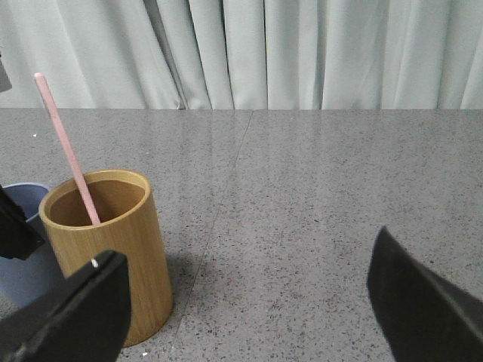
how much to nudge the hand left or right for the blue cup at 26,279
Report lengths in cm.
left 19.0

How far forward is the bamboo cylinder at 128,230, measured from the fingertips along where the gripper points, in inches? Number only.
5.5

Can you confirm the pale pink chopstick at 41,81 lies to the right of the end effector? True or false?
False

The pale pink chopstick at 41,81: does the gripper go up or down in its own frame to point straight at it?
up

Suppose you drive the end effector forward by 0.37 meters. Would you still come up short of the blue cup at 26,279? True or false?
False

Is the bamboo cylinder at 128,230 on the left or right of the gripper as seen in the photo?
left

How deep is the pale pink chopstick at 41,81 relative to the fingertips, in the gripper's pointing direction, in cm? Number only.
20.5

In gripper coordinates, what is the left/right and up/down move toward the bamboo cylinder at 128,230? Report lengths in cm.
left 8.4, down 6.3

